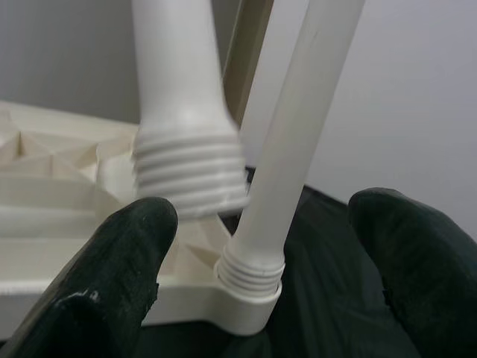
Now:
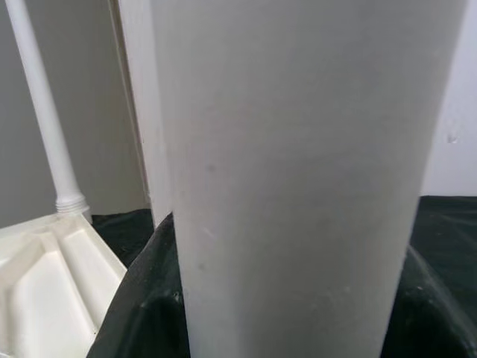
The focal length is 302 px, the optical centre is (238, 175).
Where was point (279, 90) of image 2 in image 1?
out of view
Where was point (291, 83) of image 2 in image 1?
out of view
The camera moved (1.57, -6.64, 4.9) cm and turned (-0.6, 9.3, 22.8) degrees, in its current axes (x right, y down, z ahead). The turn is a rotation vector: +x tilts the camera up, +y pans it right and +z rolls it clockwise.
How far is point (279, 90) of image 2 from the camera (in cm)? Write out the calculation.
In image 1: out of view, so can't triangulate
Estimated depth ≈ 4.8 cm
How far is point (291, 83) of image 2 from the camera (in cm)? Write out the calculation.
In image 1: out of view, so can't triangulate
Estimated depth ≈ 4.7 cm
